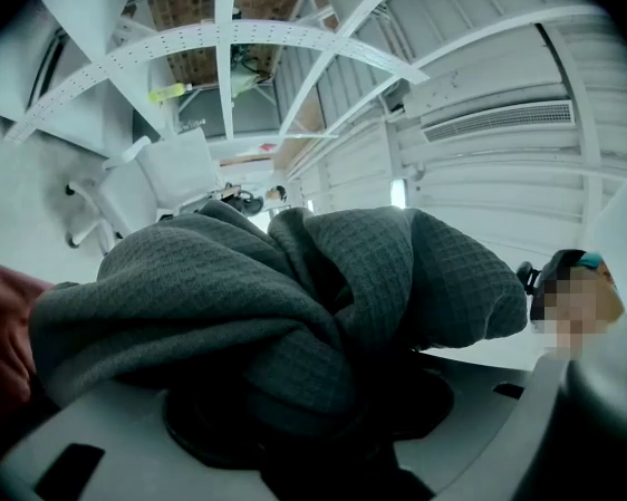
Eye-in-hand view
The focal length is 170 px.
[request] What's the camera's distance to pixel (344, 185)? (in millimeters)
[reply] Roughly 3299 millimeters
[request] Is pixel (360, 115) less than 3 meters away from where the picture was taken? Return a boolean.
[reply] True
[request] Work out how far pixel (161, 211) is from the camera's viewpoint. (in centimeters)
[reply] Roughly 99 centimeters
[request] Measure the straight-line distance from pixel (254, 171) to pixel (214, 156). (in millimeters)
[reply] Roughly 2465 millimeters
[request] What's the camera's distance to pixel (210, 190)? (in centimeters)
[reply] Roughly 114 centimeters
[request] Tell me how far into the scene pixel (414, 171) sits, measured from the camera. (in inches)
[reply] Roughly 57 inches
